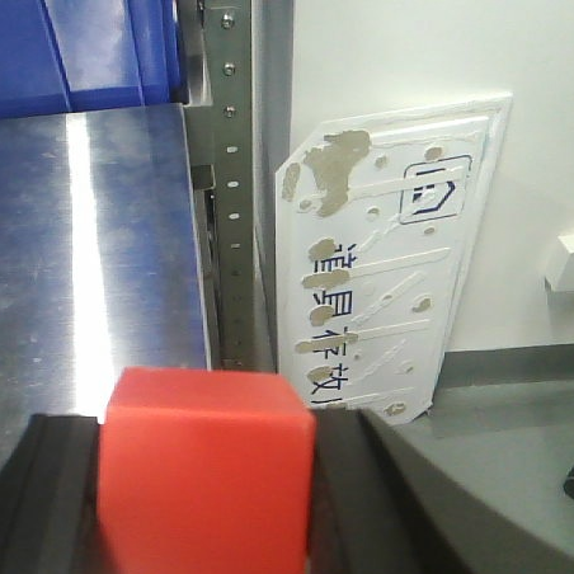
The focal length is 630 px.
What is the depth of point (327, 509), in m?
0.088
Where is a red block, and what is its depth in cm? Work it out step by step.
Position in the image: (207, 451)
Endpoints: (99, 487), (307, 494)
Apparent size = √((307 − 99)² + (494 − 487)²) = 208 px
Real size ≈ 3.1 cm
Depth = focal length × real size / apparent size = 630 × 3.1 / 208 = 9.4 cm
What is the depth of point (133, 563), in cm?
9.2
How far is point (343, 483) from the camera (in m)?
0.090
